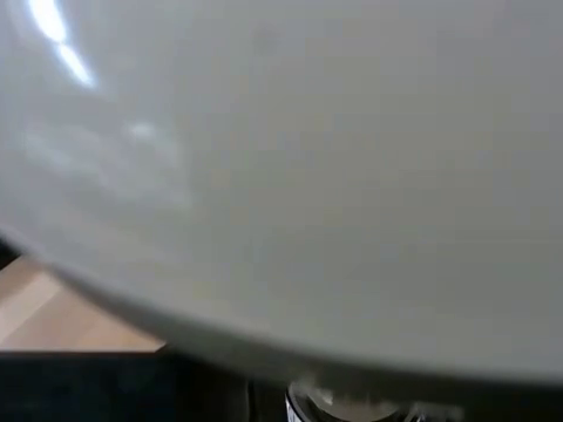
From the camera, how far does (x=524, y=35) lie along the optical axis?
0.11 m

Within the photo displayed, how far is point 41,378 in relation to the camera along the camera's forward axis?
3.6 centimetres

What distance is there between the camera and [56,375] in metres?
0.04

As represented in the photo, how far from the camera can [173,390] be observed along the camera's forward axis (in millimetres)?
35

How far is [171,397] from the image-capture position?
0.04 m

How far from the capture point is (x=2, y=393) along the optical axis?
0.04m

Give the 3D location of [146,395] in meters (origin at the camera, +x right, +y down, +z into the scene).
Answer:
(-0.012, 0.017, 0.036)

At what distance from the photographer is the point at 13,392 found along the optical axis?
0.04 m

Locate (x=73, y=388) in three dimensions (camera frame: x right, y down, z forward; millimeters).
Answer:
(-19, 17, 36)

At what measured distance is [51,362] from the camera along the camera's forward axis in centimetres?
3.5

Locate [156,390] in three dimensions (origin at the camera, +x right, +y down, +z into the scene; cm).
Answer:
(-1.1, 1.7, 3.6)

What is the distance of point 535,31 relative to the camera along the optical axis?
4.33 inches
